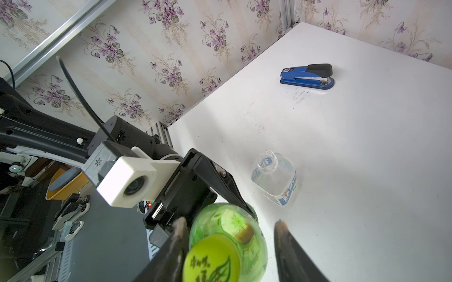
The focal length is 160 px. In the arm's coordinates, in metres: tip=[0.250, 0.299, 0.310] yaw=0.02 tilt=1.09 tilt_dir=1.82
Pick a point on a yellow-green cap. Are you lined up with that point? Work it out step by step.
Yellow-green cap: pixel (211, 263)
Going straight down, the gripper lands at: (247, 235)
Gap right in the picture ~ -0.002 m
Gap up in the picture ~ -0.015 m
Picture right, in the arm's axes = (cos(yaw), sin(yaw)) = (cos(0.02), sin(0.02)) = (1.000, 0.020)
Picture up, in the arm's axes = (-sin(yaw), cos(yaw)) = (-0.020, 1.000)
Move = gap right * picture right + gap up * picture up = -0.002 * (1.000, 0.020) + (-0.015) * (-0.020, 1.000) = (-0.002, -0.015) m
New position = tip + move = (0.250, 0.299) + (-0.002, -0.015) = (0.248, 0.284) m
Length of the move = sqrt((-0.002)**2 + (-0.015)**2) = 0.015 m
Lined up (within 0.02 m)? 0.015 < 0.02, so yes
